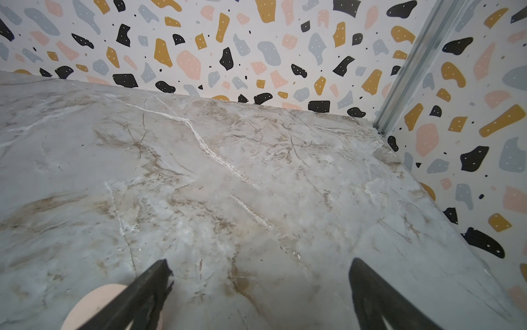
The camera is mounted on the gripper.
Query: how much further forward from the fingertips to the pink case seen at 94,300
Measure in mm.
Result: 15 mm
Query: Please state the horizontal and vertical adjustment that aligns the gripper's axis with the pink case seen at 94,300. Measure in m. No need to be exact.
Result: 0.12 m left, then 0.05 m down
